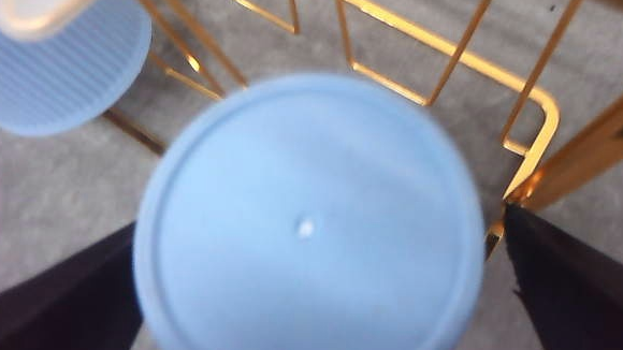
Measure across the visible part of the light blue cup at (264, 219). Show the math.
Real span ~ 5.7 cm
Edges: (138, 219), (481, 219)
Span in pixels = 481 - 138 = 343 px
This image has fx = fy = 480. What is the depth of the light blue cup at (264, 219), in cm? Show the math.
Depth = focal length * real span / span in pixels = 480 * 5.7 / 343 = 8.0 cm
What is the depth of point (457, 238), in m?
0.077
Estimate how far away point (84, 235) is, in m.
0.231
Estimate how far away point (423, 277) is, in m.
0.075
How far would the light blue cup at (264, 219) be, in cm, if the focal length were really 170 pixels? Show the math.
Depth = focal length * real span / span in pixels = 170 * 5.7 / 343 = 2.8 cm
